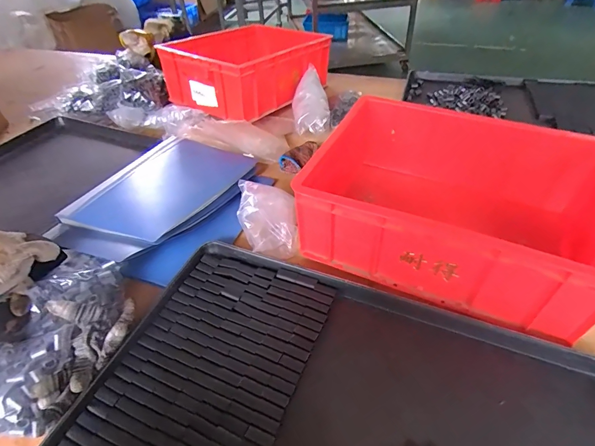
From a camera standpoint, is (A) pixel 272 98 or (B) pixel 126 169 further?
(A) pixel 272 98

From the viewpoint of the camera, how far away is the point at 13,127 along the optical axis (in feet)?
3.491

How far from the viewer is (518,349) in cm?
46.6

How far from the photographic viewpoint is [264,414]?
420 mm

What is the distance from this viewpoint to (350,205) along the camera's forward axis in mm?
476

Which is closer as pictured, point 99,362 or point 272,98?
point 99,362

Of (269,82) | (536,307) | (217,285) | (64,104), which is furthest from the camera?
(64,104)

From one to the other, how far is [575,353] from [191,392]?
0.473 m

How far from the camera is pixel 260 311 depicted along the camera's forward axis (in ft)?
1.687

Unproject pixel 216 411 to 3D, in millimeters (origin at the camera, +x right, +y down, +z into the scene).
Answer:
(-95, 220, 423)

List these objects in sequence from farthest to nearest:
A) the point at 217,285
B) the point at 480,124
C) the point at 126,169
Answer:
1. the point at 126,169
2. the point at 480,124
3. the point at 217,285

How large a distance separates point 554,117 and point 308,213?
2.486 feet

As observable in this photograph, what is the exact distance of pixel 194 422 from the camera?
41.5cm

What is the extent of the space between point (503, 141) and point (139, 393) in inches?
26.42

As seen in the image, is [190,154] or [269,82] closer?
[190,154]

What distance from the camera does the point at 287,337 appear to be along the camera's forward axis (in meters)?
0.482

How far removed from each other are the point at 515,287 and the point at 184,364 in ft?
1.383

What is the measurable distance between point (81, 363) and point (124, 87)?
0.760 metres

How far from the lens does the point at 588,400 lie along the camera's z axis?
0.412 meters

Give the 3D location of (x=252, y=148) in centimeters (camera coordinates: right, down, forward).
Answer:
(-10.5, -17.4, 85.2)

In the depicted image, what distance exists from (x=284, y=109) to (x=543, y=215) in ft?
2.177

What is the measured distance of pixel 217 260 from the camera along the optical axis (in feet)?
1.926

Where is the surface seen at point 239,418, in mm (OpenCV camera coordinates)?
(-67, 224, 417)
